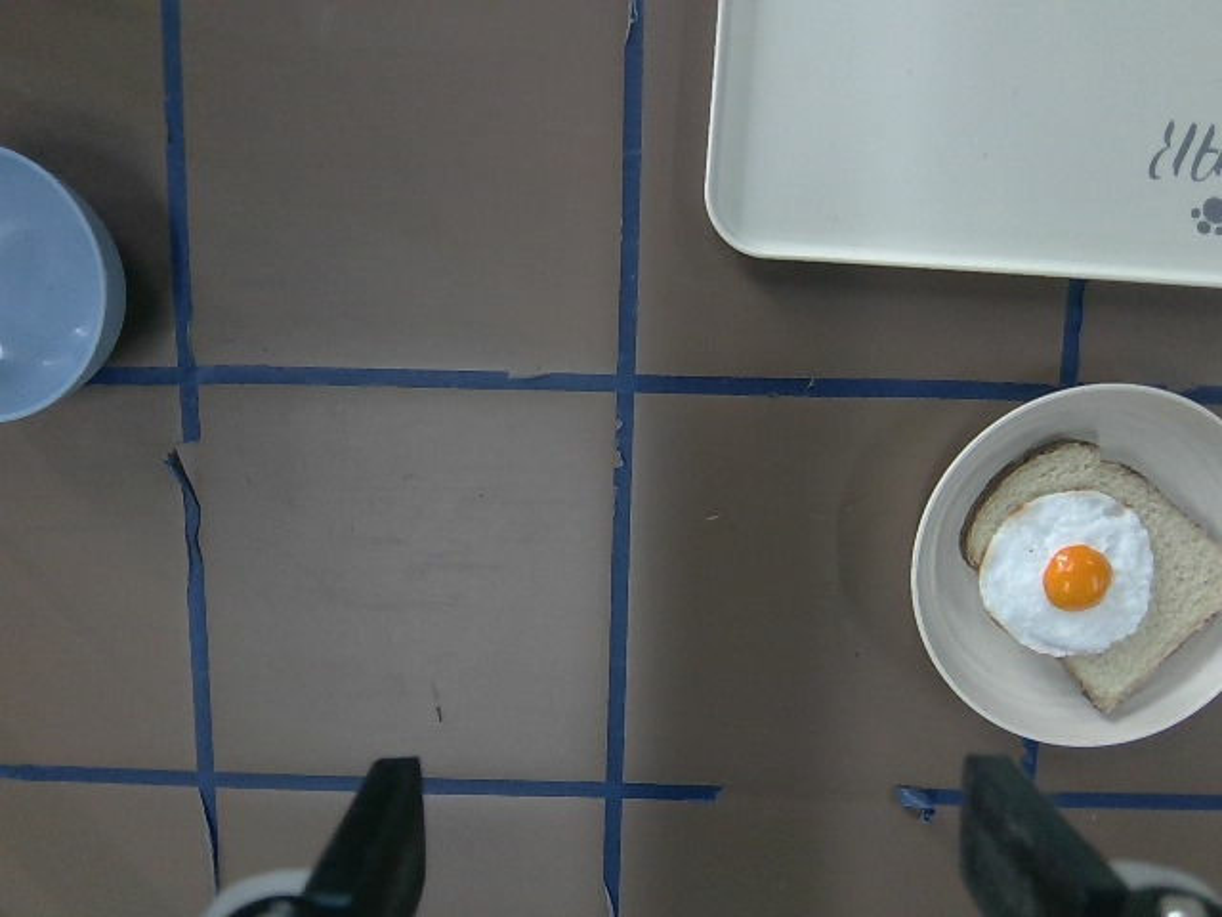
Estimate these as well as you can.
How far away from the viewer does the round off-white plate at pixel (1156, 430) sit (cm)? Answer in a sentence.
Along the camera's viewing axis, the round off-white plate at pixel (1156, 430) is 47.2 centimeters out.

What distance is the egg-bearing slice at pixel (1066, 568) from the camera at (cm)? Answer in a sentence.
Seen from the camera, the egg-bearing slice at pixel (1066, 568) lies at a depth of 46.4 centimeters.

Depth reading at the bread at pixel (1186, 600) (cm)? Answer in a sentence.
The camera sees the bread at pixel (1186, 600) at a depth of 47.7 centimeters.

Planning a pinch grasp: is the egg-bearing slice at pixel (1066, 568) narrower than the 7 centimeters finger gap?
nope

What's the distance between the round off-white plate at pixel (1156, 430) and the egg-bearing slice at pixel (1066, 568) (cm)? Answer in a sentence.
The 3D distance between the round off-white plate at pixel (1156, 430) and the egg-bearing slice at pixel (1066, 568) comes to 9.0 centimeters.

